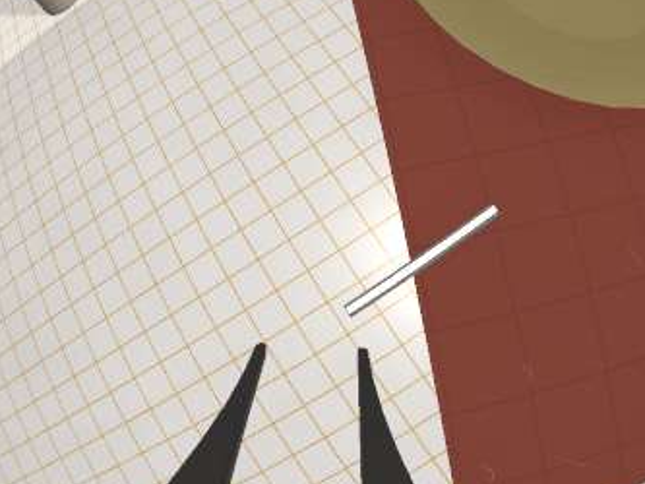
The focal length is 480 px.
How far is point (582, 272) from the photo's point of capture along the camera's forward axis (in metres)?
0.157

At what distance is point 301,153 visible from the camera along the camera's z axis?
0.598 ft

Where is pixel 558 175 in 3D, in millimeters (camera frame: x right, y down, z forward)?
(89, -24, 165)

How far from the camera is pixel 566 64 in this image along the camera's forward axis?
161mm

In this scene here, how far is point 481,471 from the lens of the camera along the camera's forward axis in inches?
5.89

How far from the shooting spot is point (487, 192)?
168 mm

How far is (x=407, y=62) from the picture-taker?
0.601 ft

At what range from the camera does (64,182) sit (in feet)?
0.644

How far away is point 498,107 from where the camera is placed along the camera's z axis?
0.571 ft

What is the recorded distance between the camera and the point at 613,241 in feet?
0.517
